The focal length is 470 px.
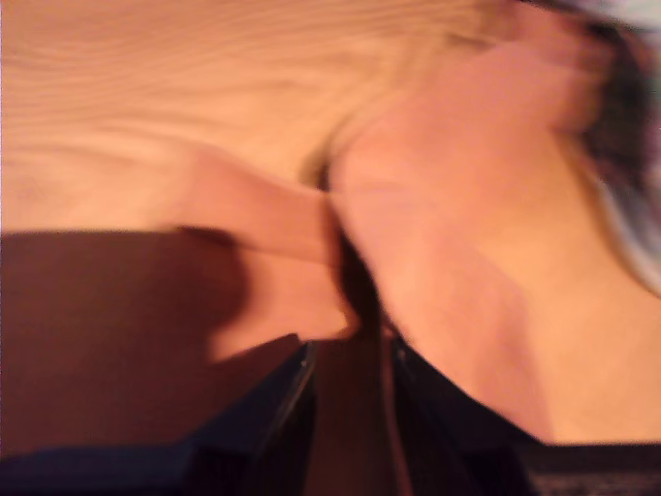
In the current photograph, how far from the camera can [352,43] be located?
220 millimetres

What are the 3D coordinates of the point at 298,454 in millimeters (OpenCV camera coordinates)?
(-9, 46, 107)

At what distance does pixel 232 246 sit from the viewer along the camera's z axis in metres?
0.164

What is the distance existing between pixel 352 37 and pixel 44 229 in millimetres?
156

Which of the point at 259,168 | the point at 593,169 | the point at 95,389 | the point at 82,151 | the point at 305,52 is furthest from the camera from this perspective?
the point at 593,169

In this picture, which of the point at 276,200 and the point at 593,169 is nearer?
the point at 276,200

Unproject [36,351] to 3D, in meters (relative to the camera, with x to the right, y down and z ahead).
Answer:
(-0.083, 0.027, 0.129)

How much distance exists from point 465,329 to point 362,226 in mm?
56

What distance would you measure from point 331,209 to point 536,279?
0.340 feet

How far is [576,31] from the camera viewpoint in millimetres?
300

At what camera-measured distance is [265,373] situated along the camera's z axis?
0.151m

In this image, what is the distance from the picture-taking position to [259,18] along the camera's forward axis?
20.2cm

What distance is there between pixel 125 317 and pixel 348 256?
0.080 meters

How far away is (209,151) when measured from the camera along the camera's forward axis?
0.171 meters

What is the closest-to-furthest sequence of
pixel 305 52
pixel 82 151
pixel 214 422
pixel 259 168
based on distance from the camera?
pixel 214 422 → pixel 82 151 → pixel 259 168 → pixel 305 52

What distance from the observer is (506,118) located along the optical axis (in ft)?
0.803

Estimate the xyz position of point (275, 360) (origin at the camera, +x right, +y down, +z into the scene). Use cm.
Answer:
(-2.1, 3.5, 15.5)

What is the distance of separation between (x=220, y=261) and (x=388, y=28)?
0.151 m

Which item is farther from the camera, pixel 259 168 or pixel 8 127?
pixel 259 168

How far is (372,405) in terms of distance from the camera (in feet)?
0.528

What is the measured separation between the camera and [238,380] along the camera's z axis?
0.483 ft

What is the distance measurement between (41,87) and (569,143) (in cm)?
25.0

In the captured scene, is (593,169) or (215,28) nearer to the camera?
(215,28)
